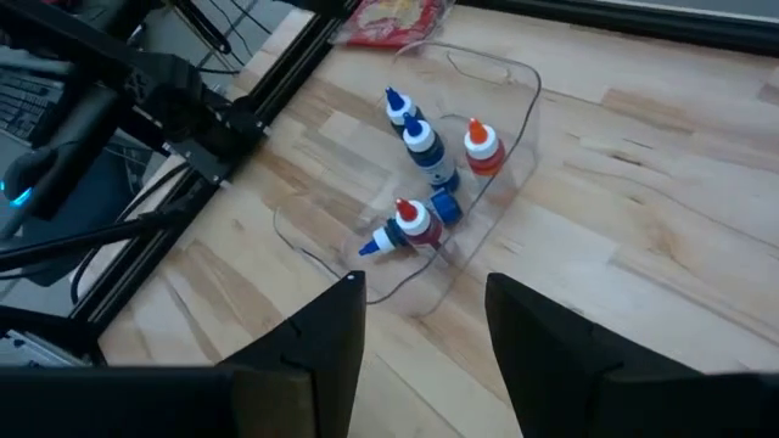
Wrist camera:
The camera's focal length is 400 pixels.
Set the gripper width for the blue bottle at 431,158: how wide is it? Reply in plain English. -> In reality, the blue bottle at 431,158 is 3.2 cm wide.
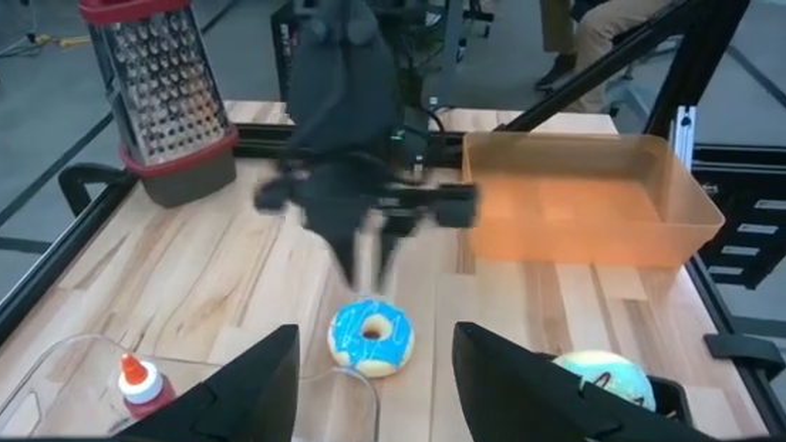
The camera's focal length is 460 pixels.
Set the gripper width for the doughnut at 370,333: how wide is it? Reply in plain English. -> In reality, the doughnut at 370,333 is 8.1 cm wide.
